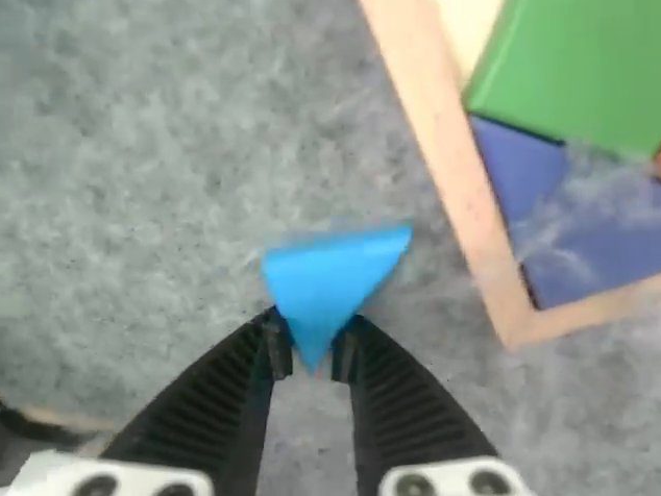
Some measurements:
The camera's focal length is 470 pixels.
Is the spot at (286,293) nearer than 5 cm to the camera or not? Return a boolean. false
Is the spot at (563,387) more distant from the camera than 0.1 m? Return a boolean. true
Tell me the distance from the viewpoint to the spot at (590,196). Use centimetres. 9.4 cm
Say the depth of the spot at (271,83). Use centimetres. 9.3 cm
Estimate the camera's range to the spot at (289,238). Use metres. 0.111 m
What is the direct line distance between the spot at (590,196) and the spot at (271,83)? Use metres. 0.067 m
